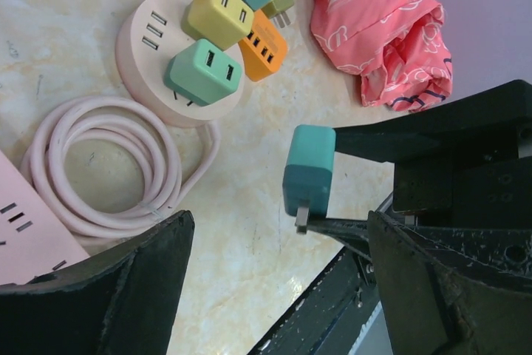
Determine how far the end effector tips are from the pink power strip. Around 5.8 inches.
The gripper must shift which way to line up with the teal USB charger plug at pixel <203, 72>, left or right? Left.
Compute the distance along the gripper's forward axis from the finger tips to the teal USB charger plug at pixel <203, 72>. Around 4.6 inches.
